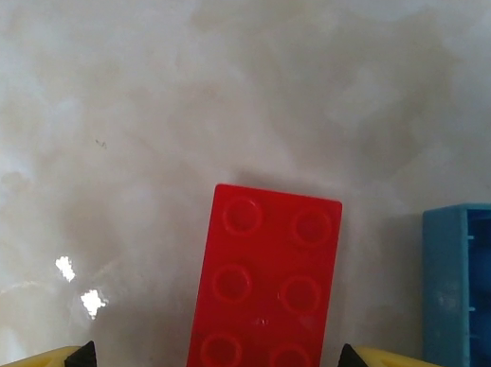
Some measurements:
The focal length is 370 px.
If every pixel's y is replaced by the image height minus y, which side of the blue lego @ x=474, y=291 does the red lego @ x=261, y=316 land on, right or left?
left
Would sliding the red lego @ x=261, y=316 leftward in the image start closing the horizontal gap to the blue lego @ x=474, y=291?
no
